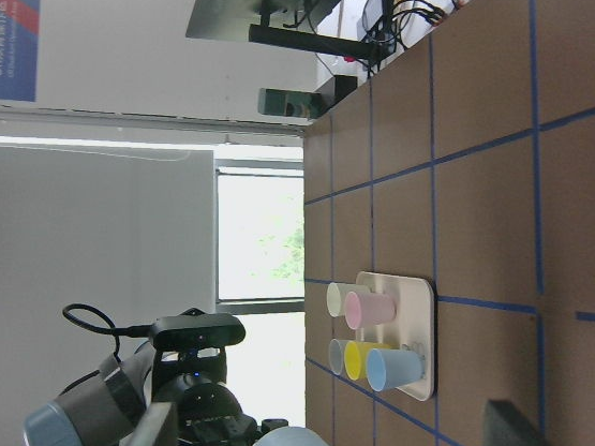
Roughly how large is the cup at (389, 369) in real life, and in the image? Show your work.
Actual size ≈ 10.0 cm
Edges: (367, 369), (422, 369)
Apparent size = 422 - 367 = 55 px
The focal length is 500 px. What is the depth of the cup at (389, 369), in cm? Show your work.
Distance from the camera = focal length × actual size / apparent size = 500 × 10.0 / 55 = 90.9 cm
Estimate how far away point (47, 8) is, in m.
2.21
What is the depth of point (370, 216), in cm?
111.0
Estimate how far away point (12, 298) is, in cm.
221.5
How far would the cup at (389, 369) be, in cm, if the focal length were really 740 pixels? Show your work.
Distance from the camera = focal length × actual size / apparent size = 740 × 10.0 / 55 = 134.5 cm
